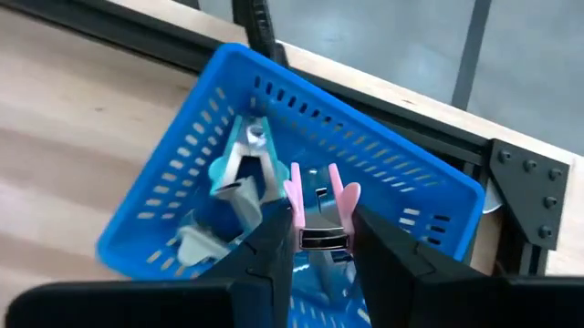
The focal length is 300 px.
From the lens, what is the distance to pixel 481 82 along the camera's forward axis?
1.028 m

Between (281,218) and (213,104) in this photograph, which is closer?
(281,218)

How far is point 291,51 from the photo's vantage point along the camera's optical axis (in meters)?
0.203

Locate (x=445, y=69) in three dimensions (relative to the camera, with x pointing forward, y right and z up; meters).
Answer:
(1.010, 0.509, 0.326)

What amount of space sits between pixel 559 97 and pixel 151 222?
140.7cm

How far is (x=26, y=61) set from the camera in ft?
0.574

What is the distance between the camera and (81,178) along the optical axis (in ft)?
0.570

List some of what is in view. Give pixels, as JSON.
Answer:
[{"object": "pink-handled staple remover", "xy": [318, 209]}]

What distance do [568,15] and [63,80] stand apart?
1.585 m

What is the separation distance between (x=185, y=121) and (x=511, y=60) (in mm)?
1287

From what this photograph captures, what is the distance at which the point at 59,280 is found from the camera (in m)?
0.166

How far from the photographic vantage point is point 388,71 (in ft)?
3.187

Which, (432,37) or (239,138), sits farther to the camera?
(432,37)

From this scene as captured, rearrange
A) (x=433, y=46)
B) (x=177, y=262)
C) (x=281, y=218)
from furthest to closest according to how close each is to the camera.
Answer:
(x=433, y=46), (x=177, y=262), (x=281, y=218)

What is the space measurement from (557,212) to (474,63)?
1.029 m

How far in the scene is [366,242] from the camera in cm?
8.4

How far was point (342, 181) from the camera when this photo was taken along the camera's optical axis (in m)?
0.196

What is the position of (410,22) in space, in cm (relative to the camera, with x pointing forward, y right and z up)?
(100.2, 38.4, 48.5)
